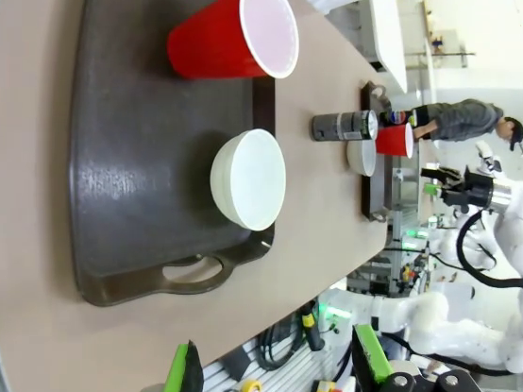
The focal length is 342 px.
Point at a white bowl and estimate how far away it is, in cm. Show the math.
Location: (247, 177)
Edge pixels: (247, 130), (247, 229)
Span in the image = 229 - 130 = 99 px
Real span ~ 10.3 cm
Depth = focal length * real span / span in the image = 342 * 10.3 / 99 = 35.6 cm
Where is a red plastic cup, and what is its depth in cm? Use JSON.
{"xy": [230, 42], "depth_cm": 25.9}
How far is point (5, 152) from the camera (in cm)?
19.4
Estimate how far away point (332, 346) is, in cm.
112.9
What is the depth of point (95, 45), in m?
0.246
